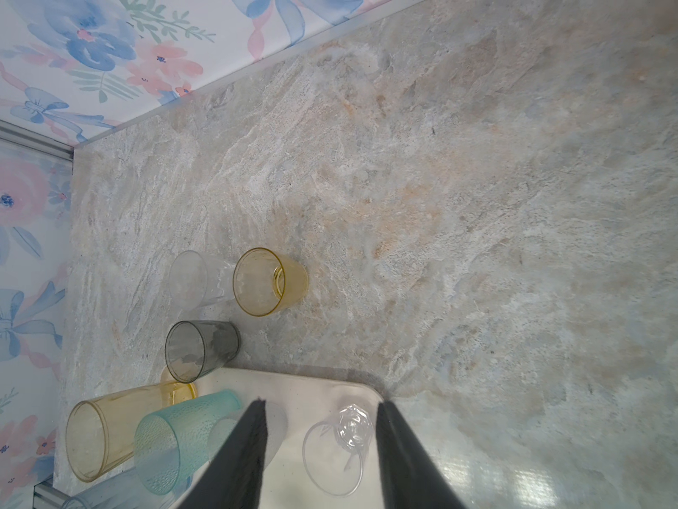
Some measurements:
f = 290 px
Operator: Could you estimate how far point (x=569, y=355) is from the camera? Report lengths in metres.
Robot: 0.281 m
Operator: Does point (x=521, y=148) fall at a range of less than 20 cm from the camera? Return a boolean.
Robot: false
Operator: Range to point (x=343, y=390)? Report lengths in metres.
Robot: 0.356 m
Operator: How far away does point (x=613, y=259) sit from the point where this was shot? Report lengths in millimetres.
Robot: 276 mm
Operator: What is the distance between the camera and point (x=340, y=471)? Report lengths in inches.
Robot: 13.8 in
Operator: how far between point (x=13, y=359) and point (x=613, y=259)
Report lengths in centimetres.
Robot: 102.4 cm
